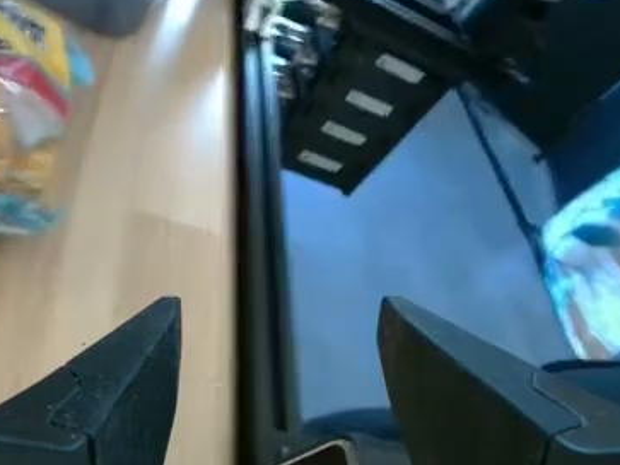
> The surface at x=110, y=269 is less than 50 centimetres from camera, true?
Yes
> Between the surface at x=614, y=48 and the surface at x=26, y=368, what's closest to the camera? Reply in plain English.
Going with the surface at x=26, y=368.
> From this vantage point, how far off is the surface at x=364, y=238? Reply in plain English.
It's 169.7 centimetres away.
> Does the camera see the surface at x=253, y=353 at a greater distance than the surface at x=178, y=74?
No
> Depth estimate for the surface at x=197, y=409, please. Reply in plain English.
19.7 centimetres or so.
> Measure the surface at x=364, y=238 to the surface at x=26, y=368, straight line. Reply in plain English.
Approximately 154.9 centimetres.
